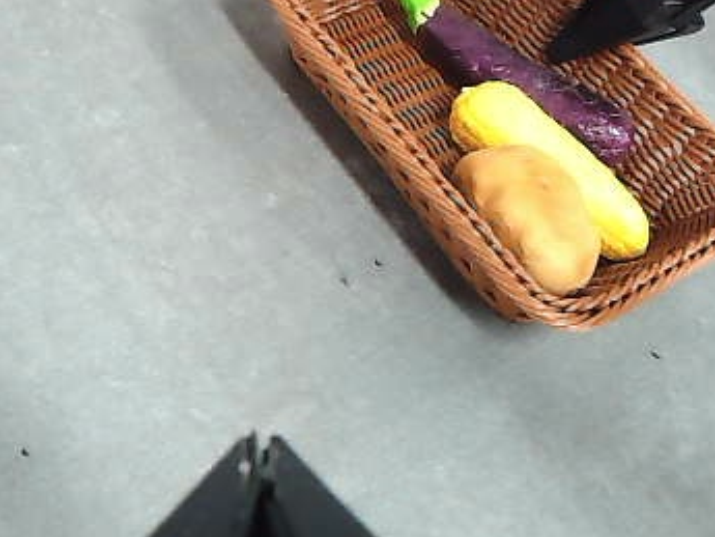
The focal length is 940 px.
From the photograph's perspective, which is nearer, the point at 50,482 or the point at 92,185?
the point at 50,482

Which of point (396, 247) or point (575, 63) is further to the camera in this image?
point (575, 63)

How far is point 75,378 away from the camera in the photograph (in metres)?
0.43

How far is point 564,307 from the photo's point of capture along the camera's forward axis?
1.536ft

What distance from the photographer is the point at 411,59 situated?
613mm

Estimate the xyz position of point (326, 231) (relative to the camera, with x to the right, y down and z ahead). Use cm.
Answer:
(-1.7, -2.1, 52.5)

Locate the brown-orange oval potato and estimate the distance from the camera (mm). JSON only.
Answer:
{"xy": [531, 210], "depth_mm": 488}

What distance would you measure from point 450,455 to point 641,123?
0.24 metres

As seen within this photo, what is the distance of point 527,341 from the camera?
526 mm

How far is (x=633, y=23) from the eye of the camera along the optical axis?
0.56 metres

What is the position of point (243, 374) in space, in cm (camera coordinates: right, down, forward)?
(-5.6, 5.2, 46.1)

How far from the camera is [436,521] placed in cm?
45.1

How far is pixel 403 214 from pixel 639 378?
157 mm

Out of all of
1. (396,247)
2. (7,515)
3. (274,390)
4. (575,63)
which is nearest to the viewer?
(7,515)

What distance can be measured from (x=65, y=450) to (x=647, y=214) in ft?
1.21

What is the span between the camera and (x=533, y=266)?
0.48 m

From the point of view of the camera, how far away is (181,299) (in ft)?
1.55

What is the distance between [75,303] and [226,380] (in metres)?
0.08
